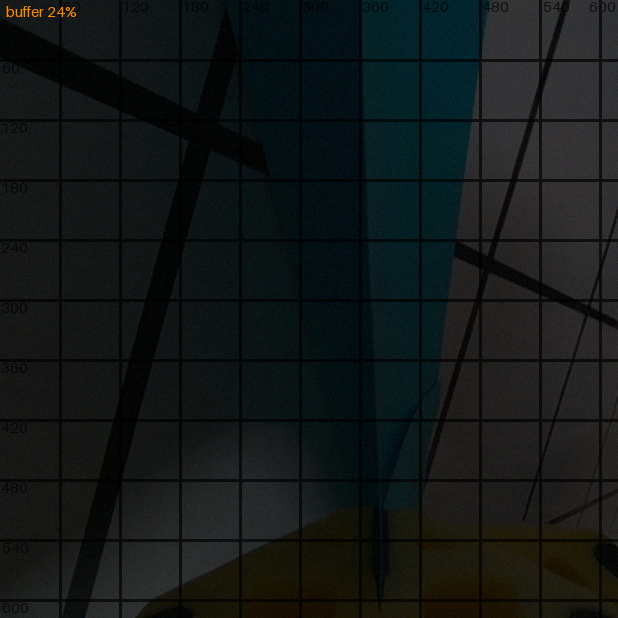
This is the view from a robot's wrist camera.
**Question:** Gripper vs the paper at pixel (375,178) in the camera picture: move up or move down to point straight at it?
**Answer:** Up

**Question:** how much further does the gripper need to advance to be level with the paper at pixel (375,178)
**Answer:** 0.033 meters

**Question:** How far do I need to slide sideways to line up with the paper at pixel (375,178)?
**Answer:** Left 0.001 meters

